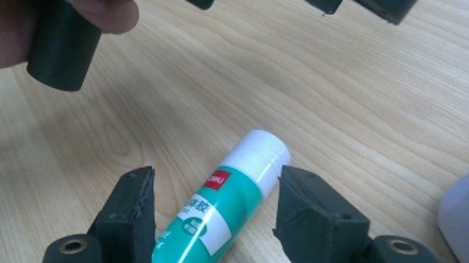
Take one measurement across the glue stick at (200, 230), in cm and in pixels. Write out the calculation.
True size ≈ 2.3 cm
Opposite edges: (178, 214), (226, 249)
Apparent size = sqrt((226 - 178)^2 + (249 - 214)^2) = 59 px
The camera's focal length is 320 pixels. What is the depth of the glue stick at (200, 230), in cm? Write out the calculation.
Distance = focal length * true size / apparent size = 320 * 2.3 / 59 = 12.5 cm
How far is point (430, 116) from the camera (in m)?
0.170
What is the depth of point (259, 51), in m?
0.222
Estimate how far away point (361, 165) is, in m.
0.155
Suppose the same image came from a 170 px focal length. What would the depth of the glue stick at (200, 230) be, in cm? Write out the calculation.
Distance = focal length * true size / apparent size = 170 * 2.3 / 59 = 6.6 cm
